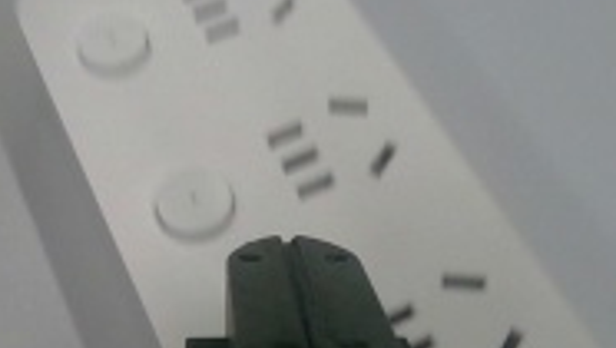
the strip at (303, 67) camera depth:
153 millimeters
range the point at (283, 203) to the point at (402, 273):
25 millimeters
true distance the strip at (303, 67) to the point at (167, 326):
62 millimeters
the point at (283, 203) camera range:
136 millimeters
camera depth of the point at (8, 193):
167 millimeters
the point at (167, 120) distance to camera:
144 millimeters
